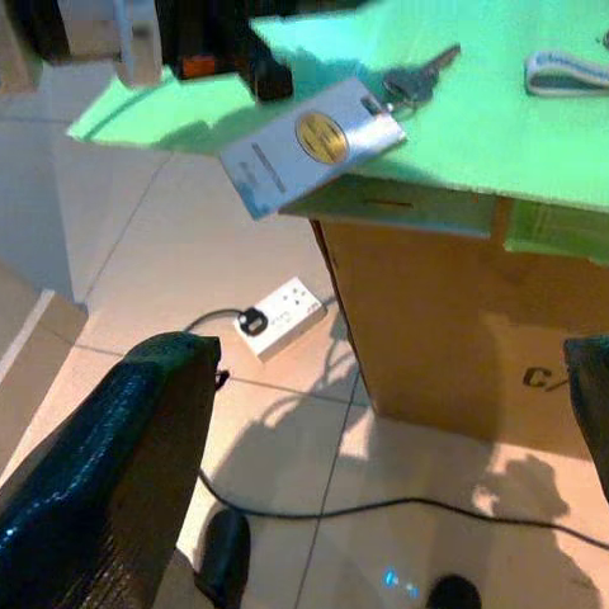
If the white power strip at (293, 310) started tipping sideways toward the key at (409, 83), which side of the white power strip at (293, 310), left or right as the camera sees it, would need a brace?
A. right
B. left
A. right
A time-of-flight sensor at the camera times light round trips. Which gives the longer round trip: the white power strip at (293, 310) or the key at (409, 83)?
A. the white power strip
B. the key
A. the white power strip
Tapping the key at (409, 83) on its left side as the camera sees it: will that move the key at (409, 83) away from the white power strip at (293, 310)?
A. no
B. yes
B. yes
